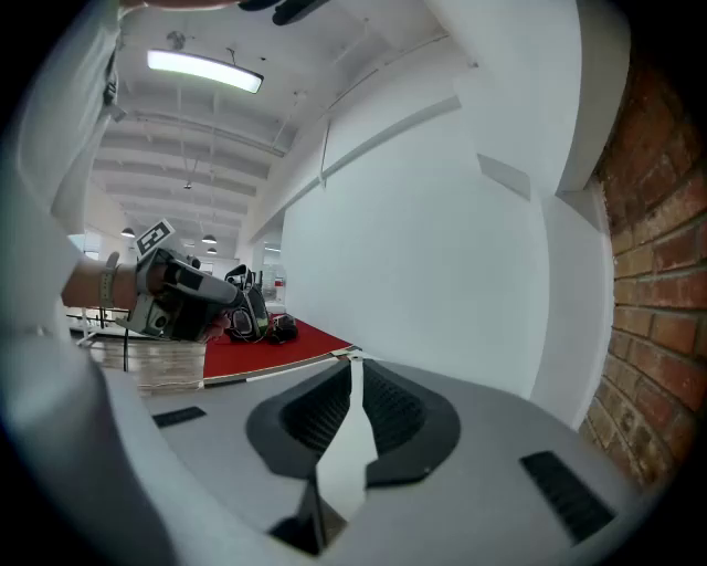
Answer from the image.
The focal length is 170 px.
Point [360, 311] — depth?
approx. 106.8 centimetres
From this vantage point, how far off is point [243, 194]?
approx. 415.8 centimetres
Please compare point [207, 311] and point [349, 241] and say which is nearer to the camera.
point [207, 311]
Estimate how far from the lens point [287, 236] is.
approx. 220.1 centimetres
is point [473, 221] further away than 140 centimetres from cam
nope
